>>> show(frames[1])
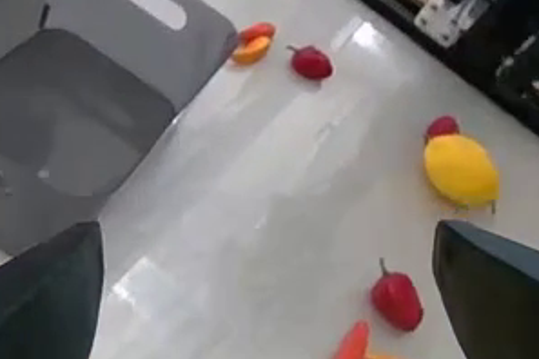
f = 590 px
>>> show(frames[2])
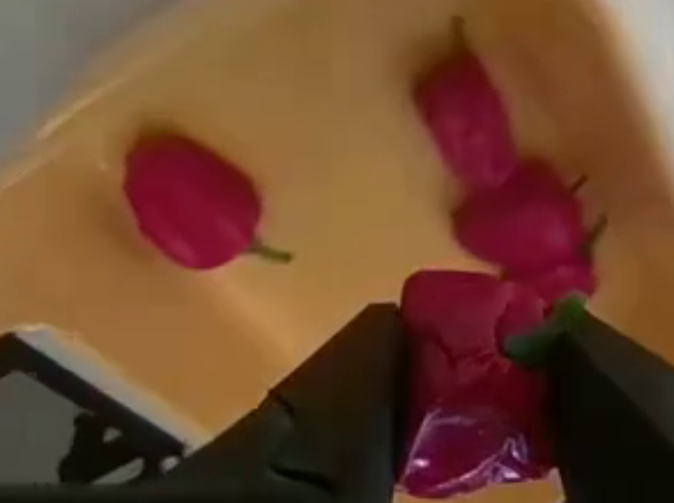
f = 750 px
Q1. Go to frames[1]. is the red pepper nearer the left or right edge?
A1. Right

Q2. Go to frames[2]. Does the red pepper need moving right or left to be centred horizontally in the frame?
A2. Right

